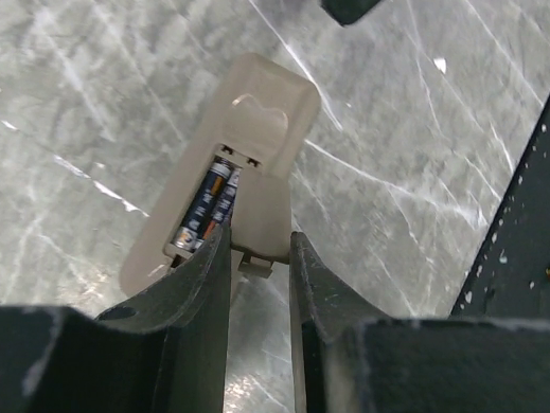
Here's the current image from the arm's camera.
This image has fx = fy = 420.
Straight-line distance, the surface at 456,238 to the surface at 223,175: 136 millimetres.
The range from the camera to the surface at 456,238 is 232 millimetres.
Measured from the camera, the surface at 223,175 sits behind the surface at 333,347 by 146 millimetres.
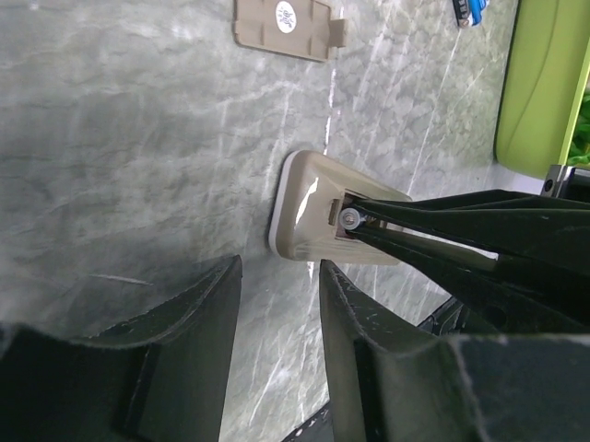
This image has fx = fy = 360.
Straight-line distance, the surface at 370,407 to the surface at 228,405: 132 millimetres.
The range from the camera to the surface at 370,407 is 60 millimetres.
